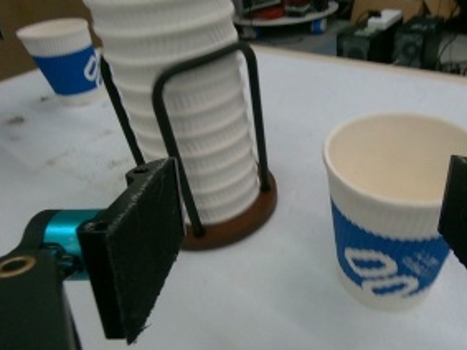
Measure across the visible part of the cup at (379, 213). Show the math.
True size ≈ 10.8 cm
Opposite edges: (348, 292), (419, 116)
Size in the image = √((419 - 348)² + (292 - 116)²) = 190 px
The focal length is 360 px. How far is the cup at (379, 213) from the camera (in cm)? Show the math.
Distance = focal length · true size / size in the image = 360 · 10.8 / 190 = 20.5 cm
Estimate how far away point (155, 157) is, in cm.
22.8
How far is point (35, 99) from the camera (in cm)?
50.5
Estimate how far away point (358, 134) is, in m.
0.200
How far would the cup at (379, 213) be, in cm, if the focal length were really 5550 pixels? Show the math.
Distance = focal length · true size / size in the image = 5550 · 10.8 / 190 = 315.5 cm
